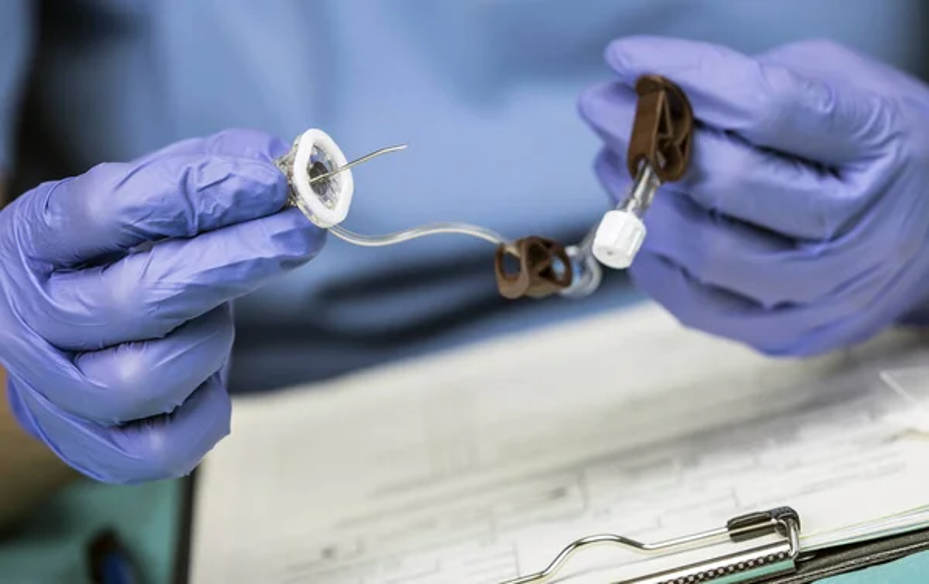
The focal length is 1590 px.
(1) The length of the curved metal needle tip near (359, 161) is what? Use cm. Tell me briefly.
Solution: Approximately 2.9 cm.
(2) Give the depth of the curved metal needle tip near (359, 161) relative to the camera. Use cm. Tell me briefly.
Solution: Maybe 44.1 cm.
